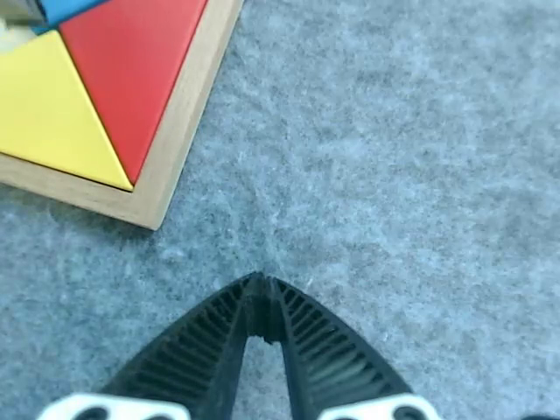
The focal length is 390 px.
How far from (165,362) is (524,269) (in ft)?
0.39

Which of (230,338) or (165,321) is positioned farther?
(165,321)

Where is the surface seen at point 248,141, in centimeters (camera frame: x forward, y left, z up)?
(14.4, 1.5, 2.5)

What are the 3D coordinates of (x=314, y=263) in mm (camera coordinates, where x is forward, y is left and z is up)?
(136, -8, -18)

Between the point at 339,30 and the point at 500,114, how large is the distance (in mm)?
67

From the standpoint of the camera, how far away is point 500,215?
13.8cm

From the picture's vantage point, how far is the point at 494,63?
0.485ft

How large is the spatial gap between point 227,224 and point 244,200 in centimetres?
1.0

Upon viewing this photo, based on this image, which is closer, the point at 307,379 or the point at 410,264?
the point at 307,379

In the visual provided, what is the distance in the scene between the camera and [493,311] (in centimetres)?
13.3

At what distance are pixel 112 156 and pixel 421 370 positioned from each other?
0.12 m

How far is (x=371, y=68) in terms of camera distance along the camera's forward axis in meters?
0.15

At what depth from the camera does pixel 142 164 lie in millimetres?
134

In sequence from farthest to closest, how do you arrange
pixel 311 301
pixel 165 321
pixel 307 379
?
1. pixel 165 321
2. pixel 311 301
3. pixel 307 379

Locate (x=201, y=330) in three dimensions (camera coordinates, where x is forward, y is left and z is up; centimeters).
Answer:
(9.8, 2.2, -3.0)

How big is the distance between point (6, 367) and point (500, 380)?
0.16 metres

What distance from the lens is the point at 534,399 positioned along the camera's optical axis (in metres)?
0.13

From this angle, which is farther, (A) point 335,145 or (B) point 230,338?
(A) point 335,145

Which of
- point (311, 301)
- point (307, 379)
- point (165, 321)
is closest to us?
point (307, 379)

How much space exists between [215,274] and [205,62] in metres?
0.07

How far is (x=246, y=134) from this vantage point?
0.474 ft

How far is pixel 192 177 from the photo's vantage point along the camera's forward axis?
142 mm

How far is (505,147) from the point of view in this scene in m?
0.14
